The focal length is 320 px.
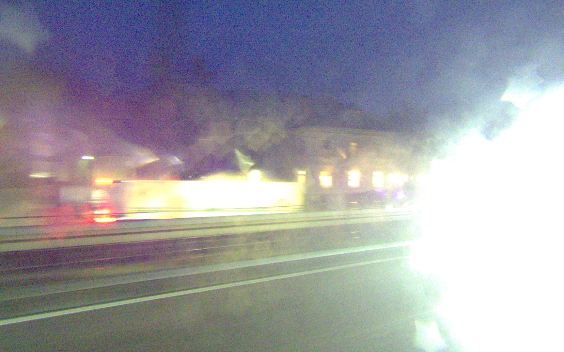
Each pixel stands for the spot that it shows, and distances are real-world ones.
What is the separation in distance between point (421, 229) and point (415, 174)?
46.3 metres

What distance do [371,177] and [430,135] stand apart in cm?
1283

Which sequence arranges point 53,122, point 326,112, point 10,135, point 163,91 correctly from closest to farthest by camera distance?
point 163,91 < point 10,135 < point 326,112 < point 53,122

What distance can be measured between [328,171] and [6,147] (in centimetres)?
2980

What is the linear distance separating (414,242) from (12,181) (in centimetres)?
2697

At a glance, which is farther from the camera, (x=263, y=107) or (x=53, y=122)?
(x=53, y=122)

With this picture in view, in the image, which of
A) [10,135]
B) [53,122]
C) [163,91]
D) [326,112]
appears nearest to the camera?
[163,91]

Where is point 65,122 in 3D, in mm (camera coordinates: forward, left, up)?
(67285, 43946, 10482)

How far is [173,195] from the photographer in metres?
9.67

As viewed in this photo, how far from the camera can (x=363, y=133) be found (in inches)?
1736

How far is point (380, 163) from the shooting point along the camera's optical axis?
1793 inches

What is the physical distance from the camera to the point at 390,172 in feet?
152

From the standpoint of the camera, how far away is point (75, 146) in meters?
37.9

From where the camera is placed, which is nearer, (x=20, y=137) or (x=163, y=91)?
(x=163, y=91)

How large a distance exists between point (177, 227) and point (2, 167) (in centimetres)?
2503

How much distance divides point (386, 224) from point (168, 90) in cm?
711

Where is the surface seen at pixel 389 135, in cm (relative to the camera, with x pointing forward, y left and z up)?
(4621, -1582, 563)

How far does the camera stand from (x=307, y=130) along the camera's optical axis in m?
41.3

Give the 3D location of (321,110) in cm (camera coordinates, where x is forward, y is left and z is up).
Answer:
(4350, -539, 863)

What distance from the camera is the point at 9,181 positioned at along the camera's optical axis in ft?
76.3

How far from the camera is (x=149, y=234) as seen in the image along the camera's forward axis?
82.3 ft

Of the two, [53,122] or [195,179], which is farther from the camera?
[53,122]

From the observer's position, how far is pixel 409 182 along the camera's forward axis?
254 ft
